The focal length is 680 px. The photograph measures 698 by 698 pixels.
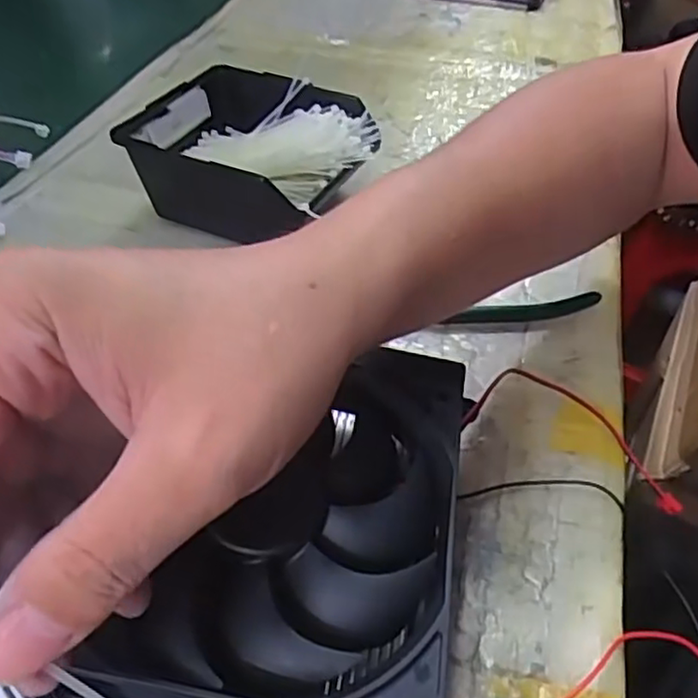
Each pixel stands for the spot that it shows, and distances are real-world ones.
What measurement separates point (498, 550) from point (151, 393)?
191mm

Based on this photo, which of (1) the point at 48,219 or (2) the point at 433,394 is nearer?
(2) the point at 433,394

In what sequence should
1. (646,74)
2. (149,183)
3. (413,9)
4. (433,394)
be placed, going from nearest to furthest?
(433,394) → (646,74) → (149,183) → (413,9)

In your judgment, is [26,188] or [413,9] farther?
[413,9]

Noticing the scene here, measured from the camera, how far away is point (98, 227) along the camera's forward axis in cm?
44.5

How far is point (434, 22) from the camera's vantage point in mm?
710

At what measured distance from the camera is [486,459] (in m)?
0.320

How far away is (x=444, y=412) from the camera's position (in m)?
0.241

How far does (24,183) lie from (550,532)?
16.34 inches

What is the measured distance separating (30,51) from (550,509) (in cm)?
182.7

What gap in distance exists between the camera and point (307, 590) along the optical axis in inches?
7.78

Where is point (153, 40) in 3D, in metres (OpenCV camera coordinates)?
(-0.473, -0.744, 1.633)

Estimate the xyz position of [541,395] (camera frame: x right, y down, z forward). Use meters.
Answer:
(0.098, 0.024, 0.346)

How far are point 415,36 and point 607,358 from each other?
0.458 m

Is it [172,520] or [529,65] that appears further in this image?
[529,65]

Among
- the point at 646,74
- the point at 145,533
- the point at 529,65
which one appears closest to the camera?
the point at 145,533

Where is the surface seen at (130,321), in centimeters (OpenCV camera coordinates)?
(-4.8, -0.6, 14.9)

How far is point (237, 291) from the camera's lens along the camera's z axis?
0.161 metres

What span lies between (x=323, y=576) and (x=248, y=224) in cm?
26.4

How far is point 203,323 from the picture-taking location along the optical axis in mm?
154

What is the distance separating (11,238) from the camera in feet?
1.402

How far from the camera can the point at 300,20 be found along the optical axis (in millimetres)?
741

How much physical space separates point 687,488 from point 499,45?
0.489 m
